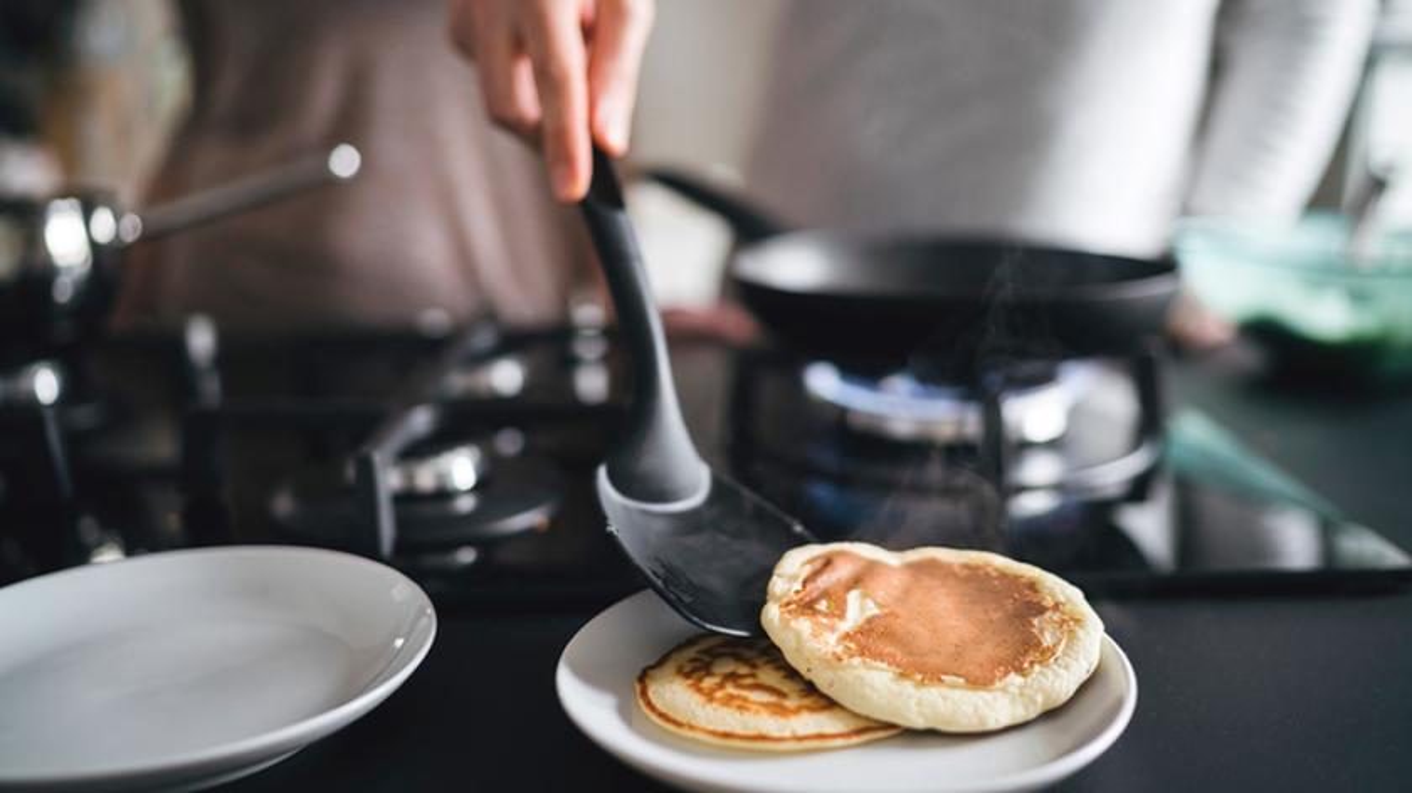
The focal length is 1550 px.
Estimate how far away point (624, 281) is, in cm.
68.1
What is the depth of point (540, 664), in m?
0.608
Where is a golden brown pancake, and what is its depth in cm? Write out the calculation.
Position in the image: (930, 634)
Edges: (765, 607), (1095, 657)
Size in the image = √((1095 − 765)² + (657 − 607)²) = 334 px
True size ≈ 11.8 cm
Depth = focal length × true size / size in the image = 1550 × 11.8 / 334 = 54.8 cm
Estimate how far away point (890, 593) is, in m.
0.575
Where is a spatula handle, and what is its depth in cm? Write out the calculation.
Position in the image: (641, 330)
Edges: (600, 152), (668, 501)
Size in the image = √((668 − 600)² + (501 − 152)²) = 356 px
True size ≈ 15.5 cm
Depth = focal length × true size / size in the image = 1550 × 15.5 / 356 = 67.5 cm
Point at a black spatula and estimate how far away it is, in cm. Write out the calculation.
Position in the image: (664, 464)
Edges: (594, 152), (728, 632)
Size in the image = √((728 − 594)² + (632 − 152)²) = 498 px
True size ≈ 21.1 cm
Depth = focal length × true size / size in the image = 1550 × 21.1 / 498 = 65.7 cm
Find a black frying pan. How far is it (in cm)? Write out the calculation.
Position in the image: (932, 293)
Edges: (654, 177), (1164, 318)
Size in the image = √((1164 − 654)² + (318 − 177)²) = 529 px
True size ≈ 26.4 cm
Depth = focal length × true size / size in the image = 1550 × 26.4 / 529 = 77.4 cm
